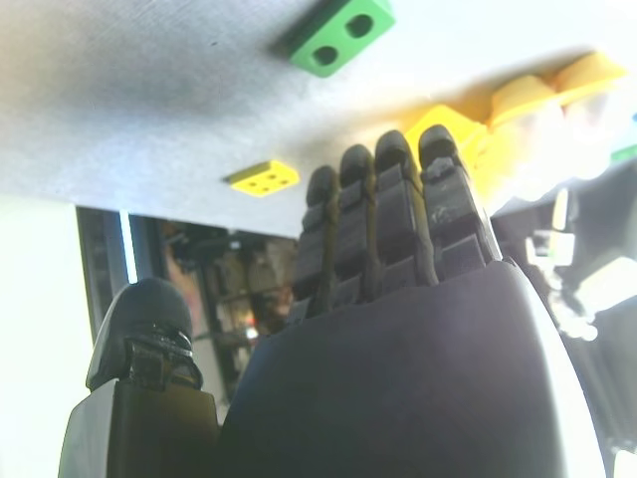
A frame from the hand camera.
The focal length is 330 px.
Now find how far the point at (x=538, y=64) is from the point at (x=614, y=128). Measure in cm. Approx. 6.6 cm
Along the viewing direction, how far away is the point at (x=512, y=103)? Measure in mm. Approx. 208 mm
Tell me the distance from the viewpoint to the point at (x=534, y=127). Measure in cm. Approx. 20.5 cm
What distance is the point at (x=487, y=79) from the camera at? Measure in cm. Approx. 20.6 cm
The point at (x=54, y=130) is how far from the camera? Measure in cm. Approx. 15.7 cm
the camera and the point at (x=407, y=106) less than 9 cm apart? No
